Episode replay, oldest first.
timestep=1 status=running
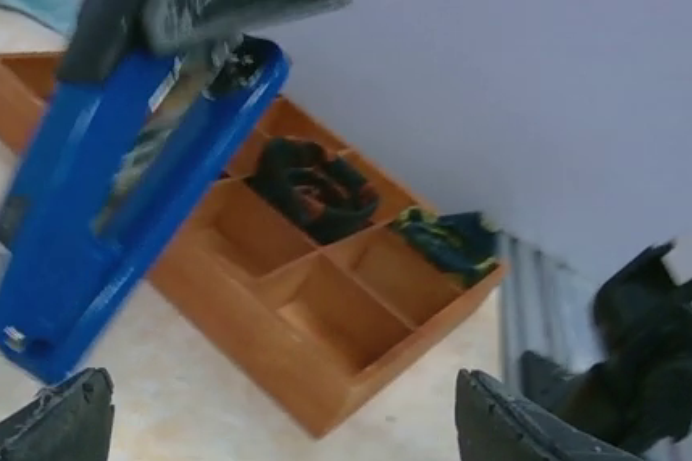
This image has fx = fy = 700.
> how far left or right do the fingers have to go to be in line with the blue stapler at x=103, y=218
5.7 cm to the left
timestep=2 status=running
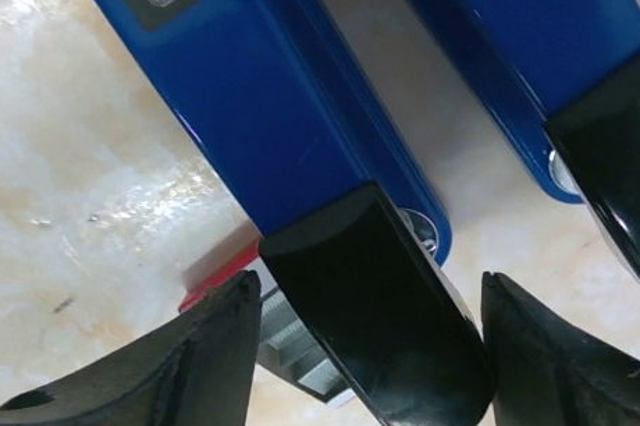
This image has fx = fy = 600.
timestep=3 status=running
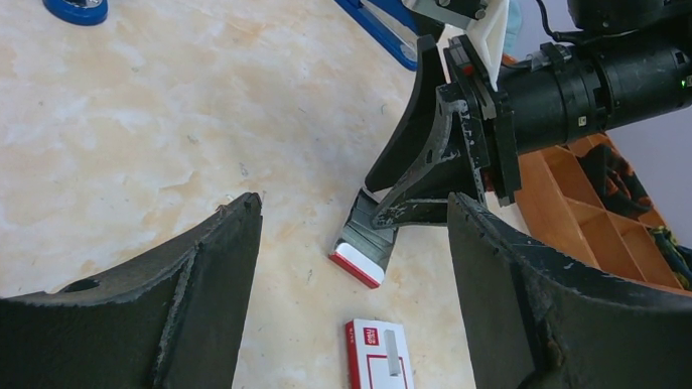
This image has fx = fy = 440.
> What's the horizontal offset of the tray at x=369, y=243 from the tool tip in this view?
1.1 cm to the right
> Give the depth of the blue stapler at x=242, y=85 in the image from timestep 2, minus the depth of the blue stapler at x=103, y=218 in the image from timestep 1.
-12.1 cm
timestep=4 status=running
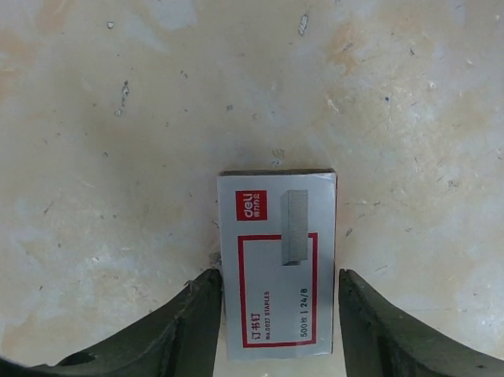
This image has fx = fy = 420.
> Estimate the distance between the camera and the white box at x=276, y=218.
13.7 cm
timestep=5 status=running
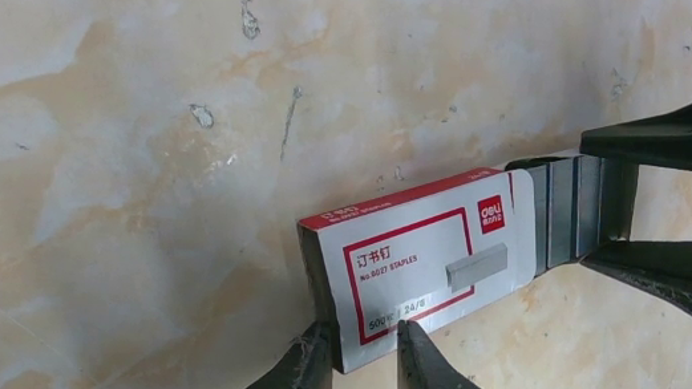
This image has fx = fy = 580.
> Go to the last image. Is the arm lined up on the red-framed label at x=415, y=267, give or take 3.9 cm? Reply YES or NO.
YES
